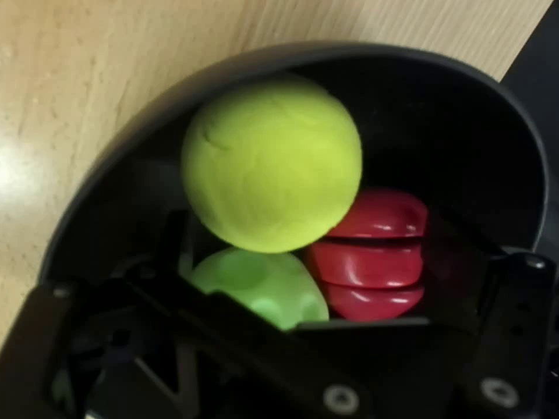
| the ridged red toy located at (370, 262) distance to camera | 168 millimetres |
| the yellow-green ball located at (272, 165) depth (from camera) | 124 millimetres |
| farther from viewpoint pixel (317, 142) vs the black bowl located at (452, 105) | the black bowl located at (452, 105) |
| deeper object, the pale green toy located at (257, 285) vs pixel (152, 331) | the pale green toy located at (257, 285) |
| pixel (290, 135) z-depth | 122 millimetres |
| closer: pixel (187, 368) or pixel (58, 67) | pixel (187, 368) |
